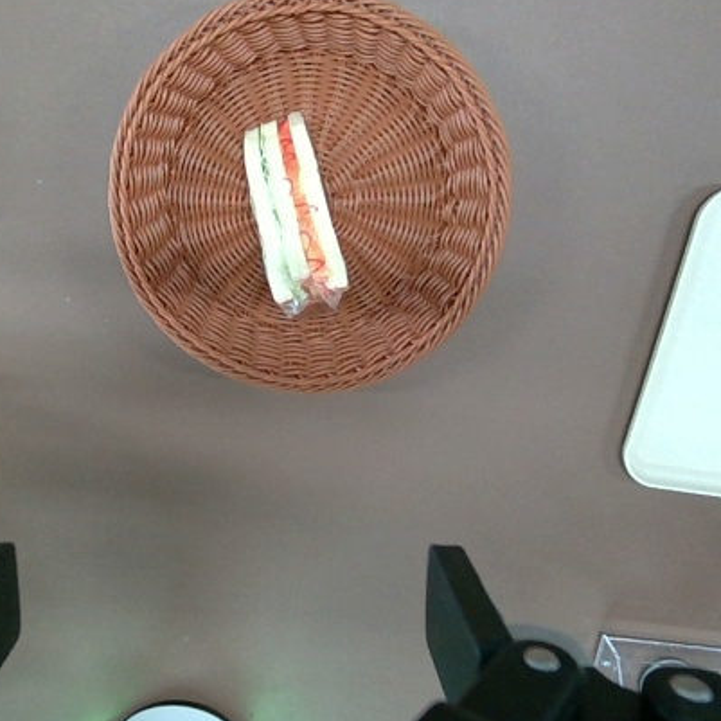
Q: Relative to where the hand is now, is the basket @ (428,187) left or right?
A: Right
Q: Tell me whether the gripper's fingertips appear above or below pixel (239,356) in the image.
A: Below
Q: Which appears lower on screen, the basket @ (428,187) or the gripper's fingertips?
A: The gripper's fingertips
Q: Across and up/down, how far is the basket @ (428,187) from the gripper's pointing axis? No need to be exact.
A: Right 13cm, up 10cm
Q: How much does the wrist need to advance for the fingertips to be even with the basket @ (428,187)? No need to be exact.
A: ~40cm
